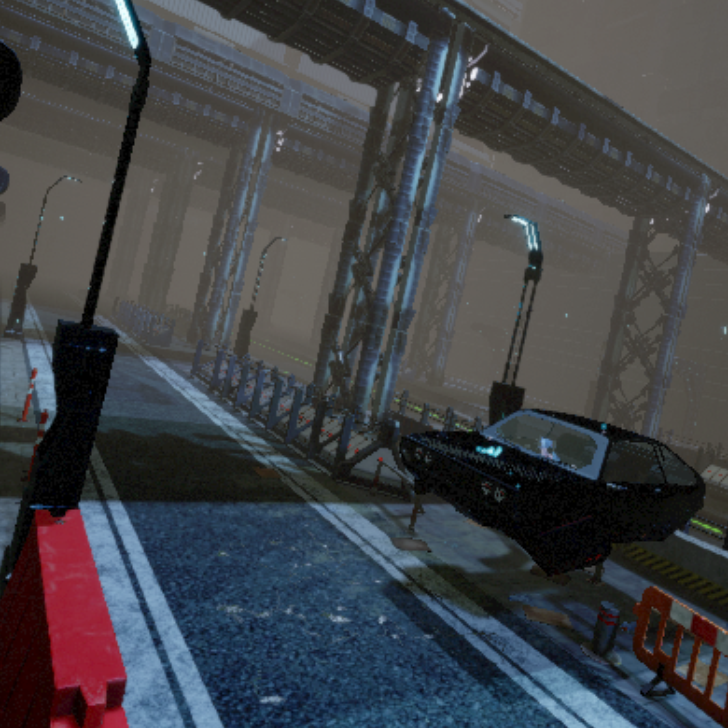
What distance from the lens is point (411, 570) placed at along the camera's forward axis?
26.8ft

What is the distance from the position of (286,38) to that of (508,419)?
41.8 ft

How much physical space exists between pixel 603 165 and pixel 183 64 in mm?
18673

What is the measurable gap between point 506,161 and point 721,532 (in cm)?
6293

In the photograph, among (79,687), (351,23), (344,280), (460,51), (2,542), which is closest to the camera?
(79,687)

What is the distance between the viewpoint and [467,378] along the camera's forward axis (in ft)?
177

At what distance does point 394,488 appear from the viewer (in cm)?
1145

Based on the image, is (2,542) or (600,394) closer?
(2,542)

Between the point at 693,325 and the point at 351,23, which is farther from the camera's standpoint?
the point at 693,325

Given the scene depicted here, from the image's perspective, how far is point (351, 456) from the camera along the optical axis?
12.1 metres

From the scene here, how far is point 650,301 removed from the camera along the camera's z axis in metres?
38.4

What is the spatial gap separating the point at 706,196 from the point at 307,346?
108 feet

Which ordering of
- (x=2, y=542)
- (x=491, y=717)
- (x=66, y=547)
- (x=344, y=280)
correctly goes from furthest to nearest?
1. (x=344, y=280)
2. (x=2, y=542)
3. (x=491, y=717)
4. (x=66, y=547)

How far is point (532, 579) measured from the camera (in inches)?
339

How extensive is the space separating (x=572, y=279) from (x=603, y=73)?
29.6 meters

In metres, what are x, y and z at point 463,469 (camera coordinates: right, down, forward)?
(1.19, 1.19, 6.86)

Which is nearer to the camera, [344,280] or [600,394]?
[344,280]

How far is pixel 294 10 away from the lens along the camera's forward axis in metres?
14.6

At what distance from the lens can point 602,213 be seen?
60514 millimetres

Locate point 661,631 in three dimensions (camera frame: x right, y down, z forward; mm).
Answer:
(3165, 2803, 6158)

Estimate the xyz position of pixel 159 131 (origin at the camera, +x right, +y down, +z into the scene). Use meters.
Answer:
(-12.75, -14.97, 38.93)

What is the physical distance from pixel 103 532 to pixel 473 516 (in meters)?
4.38

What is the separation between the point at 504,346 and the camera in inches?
1964
